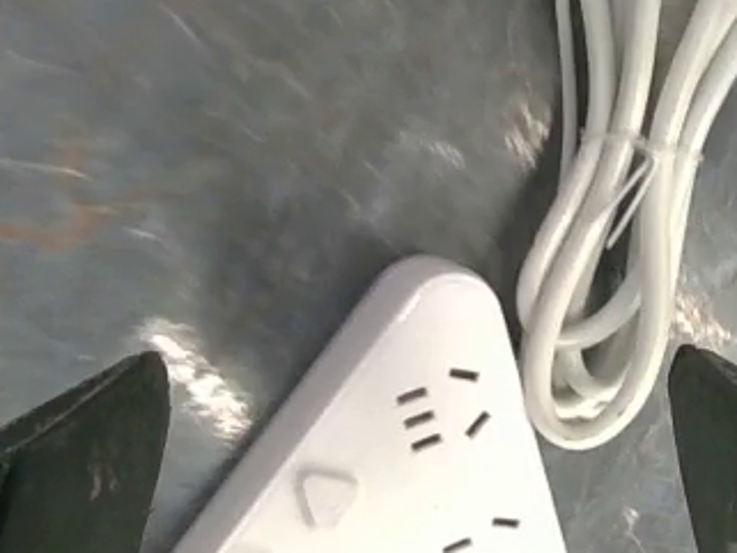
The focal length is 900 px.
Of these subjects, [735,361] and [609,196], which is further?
[735,361]

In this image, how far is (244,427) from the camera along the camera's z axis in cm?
26.1

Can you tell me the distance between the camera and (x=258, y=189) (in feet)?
0.827

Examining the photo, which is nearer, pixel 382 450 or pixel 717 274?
pixel 382 450

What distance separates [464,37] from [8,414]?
6.49 inches

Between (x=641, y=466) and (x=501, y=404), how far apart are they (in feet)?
0.225

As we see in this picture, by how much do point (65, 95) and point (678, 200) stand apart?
0.165m

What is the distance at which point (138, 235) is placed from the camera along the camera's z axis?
252 millimetres

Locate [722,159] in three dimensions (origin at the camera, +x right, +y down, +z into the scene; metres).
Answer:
(0.104, -0.035, 0.258)

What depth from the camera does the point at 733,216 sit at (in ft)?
0.855

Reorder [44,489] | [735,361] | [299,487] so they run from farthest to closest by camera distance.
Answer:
1. [735,361]
2. [299,487]
3. [44,489]

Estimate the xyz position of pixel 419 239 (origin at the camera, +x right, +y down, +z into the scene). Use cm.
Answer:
(1.5, -1.1, 25.6)

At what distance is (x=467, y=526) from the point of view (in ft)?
0.756

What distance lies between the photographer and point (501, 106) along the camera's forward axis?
0.829 ft

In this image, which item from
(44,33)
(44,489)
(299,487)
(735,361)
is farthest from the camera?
(735,361)

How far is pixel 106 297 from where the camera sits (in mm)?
254

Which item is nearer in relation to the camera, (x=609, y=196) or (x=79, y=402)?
(x=79, y=402)

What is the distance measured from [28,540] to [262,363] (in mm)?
158

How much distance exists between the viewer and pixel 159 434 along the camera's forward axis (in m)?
0.152

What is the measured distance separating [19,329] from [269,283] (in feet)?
0.227

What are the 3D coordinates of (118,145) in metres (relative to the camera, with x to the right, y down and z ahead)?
(-0.068, -0.036, 0.249)

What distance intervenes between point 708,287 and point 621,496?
0.069m

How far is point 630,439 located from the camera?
26.8 centimetres
